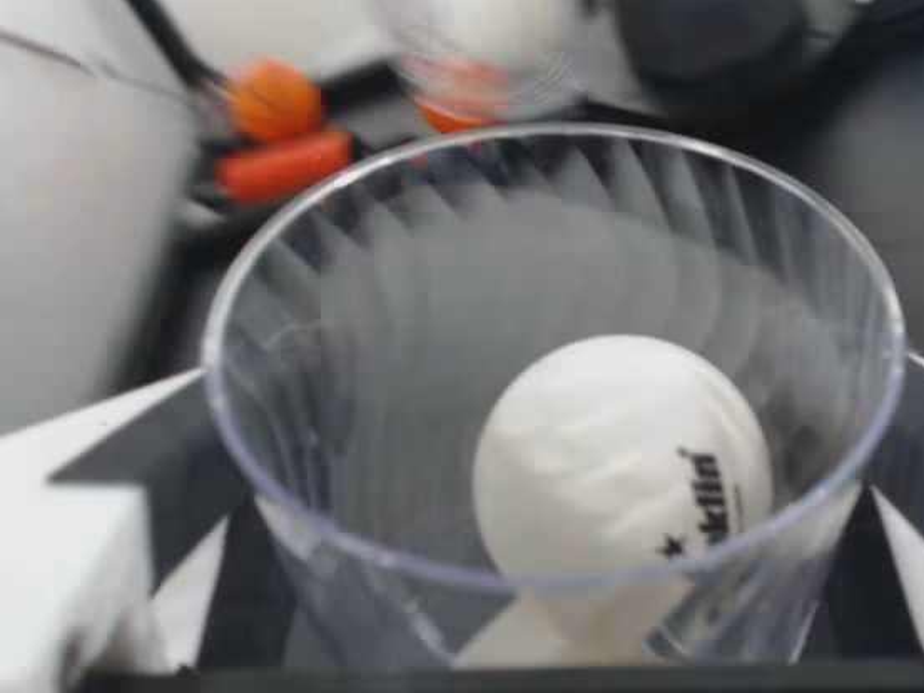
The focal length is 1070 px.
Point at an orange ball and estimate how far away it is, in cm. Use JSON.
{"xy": [276, 104], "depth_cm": 83.6}
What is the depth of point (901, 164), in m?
0.568
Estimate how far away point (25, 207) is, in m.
0.641
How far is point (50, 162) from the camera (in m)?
0.681
